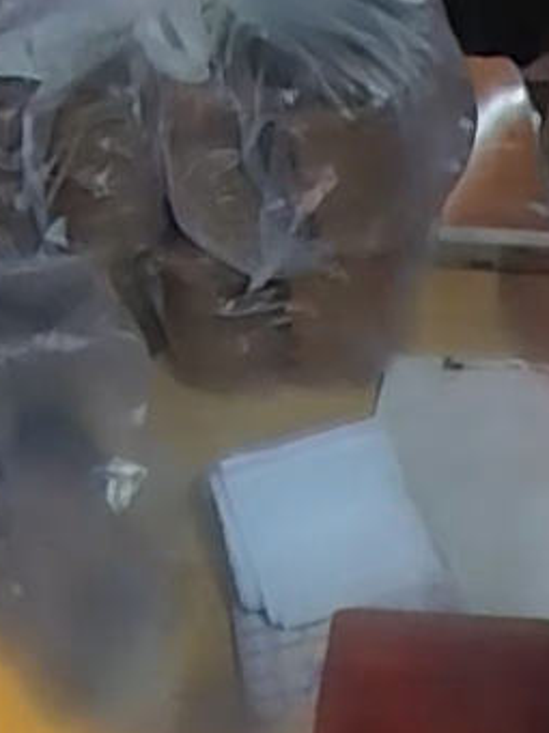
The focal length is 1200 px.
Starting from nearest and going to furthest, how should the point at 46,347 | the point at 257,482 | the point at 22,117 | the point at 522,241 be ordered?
the point at 46,347 < the point at 257,482 < the point at 22,117 < the point at 522,241

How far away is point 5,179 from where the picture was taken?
91.1 cm

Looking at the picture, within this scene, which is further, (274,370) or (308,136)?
(274,370)

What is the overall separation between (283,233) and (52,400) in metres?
0.274

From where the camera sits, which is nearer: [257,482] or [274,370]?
[257,482]

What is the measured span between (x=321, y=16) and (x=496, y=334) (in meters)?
0.300

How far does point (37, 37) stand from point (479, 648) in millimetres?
631

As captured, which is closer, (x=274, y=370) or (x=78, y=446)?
(x=78, y=446)

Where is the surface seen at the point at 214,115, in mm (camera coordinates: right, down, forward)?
(-42, -175, 867)

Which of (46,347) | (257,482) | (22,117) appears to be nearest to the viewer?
(46,347)

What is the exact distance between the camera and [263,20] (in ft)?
2.905

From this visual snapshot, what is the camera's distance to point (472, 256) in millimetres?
1135

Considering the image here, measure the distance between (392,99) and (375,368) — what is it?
21.0 cm

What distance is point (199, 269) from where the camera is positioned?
92.6cm

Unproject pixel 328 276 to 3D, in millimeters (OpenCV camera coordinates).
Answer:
(41, -68, 925)

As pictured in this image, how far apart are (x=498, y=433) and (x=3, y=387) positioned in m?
0.390

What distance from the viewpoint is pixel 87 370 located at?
71.4 centimetres

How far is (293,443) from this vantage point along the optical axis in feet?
2.677

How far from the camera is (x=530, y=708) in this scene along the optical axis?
0.441m

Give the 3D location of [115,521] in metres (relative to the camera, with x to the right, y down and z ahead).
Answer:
(-0.100, 0.098, 0.753)

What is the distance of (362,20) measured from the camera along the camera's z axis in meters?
0.909

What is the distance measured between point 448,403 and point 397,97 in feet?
0.763

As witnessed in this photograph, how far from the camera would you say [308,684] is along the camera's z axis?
71.4 cm
